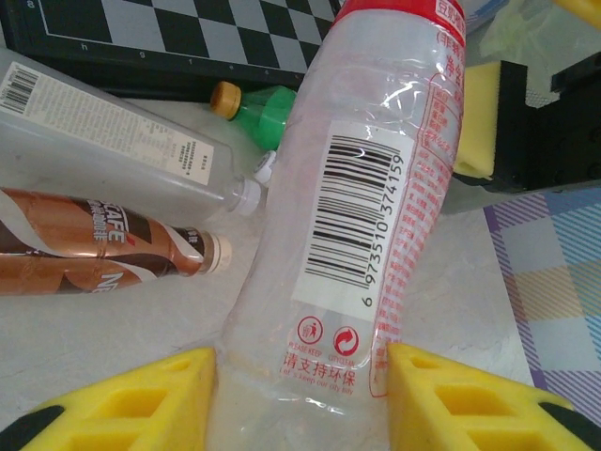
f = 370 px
Which has fewer pixel columns between it and the image's right edge: the green bottle at (x=272, y=108) or the brown Nescafe bottle at (x=94, y=244)?
(A) the brown Nescafe bottle (B) the green bottle
=> B
Shove the brown Nescafe bottle at (x=94, y=244) toward the green bottle at (x=272, y=108): does it go left or right in this picture?
(A) right (B) left
=> A
Sorting objects by depth in ascending order, with depth measured from the camera, which comes last, the brown Nescafe bottle at (x=94, y=244) or the green bottle at (x=272, y=108)?
(A) the brown Nescafe bottle (B) the green bottle
=> B
